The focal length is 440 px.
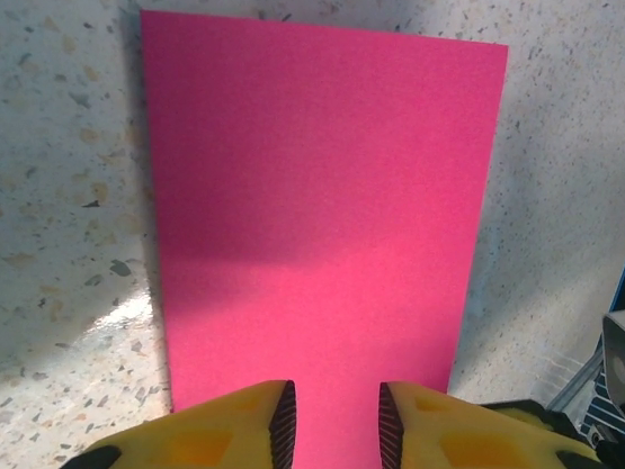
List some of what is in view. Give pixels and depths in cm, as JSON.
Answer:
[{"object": "counter", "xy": [51, 198], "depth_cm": 8.7}, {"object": "sheet", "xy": [320, 221], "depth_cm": 10.9}]

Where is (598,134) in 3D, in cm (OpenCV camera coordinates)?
(19.9, -7.0, 29.5)

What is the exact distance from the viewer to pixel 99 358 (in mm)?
103

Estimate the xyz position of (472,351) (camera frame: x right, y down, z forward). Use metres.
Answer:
(0.097, 0.071, 0.259)

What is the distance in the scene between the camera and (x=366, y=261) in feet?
0.386

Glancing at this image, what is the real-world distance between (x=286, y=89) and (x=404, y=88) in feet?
0.093

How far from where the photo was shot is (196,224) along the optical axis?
10.1 centimetres

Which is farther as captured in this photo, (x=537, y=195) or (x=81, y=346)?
(x=537, y=195)

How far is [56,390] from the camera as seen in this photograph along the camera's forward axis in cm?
9.8

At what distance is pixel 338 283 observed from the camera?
118mm

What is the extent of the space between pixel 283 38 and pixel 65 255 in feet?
0.208

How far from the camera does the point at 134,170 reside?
96mm

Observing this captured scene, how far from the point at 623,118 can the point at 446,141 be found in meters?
0.304

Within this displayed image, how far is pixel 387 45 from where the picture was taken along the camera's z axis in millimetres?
98

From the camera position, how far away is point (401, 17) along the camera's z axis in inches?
5.31

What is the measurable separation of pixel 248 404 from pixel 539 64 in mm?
209

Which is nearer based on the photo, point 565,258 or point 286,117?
point 286,117

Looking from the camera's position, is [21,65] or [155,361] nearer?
[21,65]
